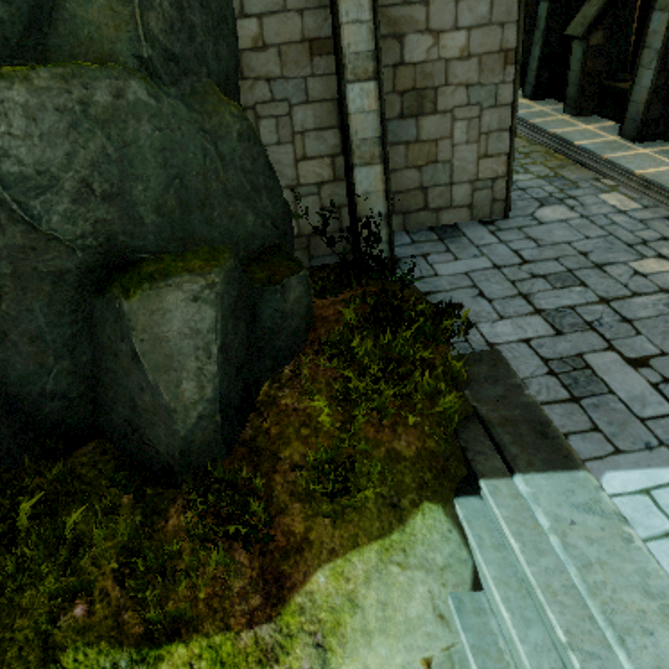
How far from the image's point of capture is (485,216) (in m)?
10.6

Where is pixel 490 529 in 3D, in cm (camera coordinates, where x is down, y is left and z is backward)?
(174, -141, -545)

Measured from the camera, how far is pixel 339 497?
5768mm

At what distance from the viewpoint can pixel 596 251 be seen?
9.16 metres

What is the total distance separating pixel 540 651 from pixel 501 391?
2.69 m

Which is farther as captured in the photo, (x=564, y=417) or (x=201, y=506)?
(x=564, y=417)

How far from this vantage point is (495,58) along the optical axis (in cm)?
900

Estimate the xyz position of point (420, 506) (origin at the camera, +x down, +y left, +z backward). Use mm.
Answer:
(1624, -823, -5733)

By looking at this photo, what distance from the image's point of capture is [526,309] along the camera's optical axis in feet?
26.2

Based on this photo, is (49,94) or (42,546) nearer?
(49,94)

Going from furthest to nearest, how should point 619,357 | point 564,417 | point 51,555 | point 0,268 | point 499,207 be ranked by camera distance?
1. point 499,207
2. point 619,357
3. point 564,417
4. point 51,555
5. point 0,268

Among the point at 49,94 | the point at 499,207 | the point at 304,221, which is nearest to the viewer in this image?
the point at 49,94

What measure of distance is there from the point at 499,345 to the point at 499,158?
4.26 m

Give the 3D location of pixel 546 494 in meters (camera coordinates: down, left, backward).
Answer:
(1.42, -1.92, -5.43)

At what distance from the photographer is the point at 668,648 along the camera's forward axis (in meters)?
4.29

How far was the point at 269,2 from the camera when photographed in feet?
24.6

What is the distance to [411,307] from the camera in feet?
24.2

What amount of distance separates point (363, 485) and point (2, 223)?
4046 millimetres

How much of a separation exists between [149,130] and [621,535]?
18.2 ft

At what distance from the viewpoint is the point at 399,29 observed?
851cm

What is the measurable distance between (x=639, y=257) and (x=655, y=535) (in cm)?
522

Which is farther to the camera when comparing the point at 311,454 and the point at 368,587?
the point at 311,454

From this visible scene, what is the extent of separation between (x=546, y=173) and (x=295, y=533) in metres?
9.95
